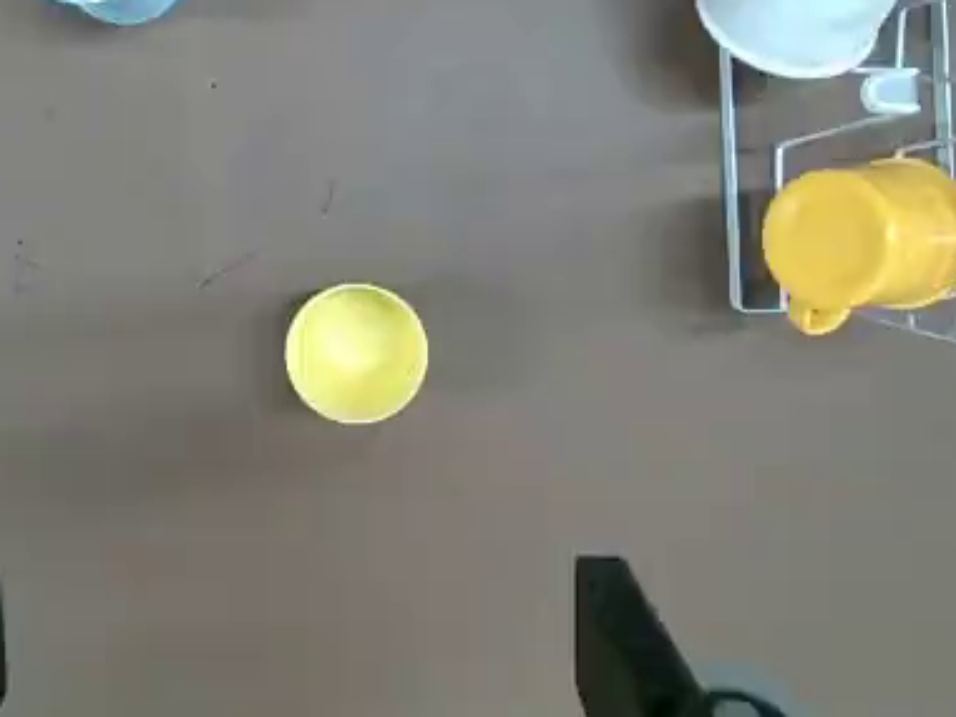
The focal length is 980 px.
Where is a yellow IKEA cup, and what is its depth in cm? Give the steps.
Pixel: (881, 232)
Edge pixels: (852, 168), (891, 309)
Size in the image = √((891 − 852)² + (309 − 168)²) = 146 px
Actual size ≈ 7.1 cm
Depth = focal length × actual size ÷ size in the image = 980 × 7.1 ÷ 146 = 47.7 cm
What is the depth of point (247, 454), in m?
0.611
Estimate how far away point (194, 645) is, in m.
0.620
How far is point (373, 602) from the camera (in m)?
0.615
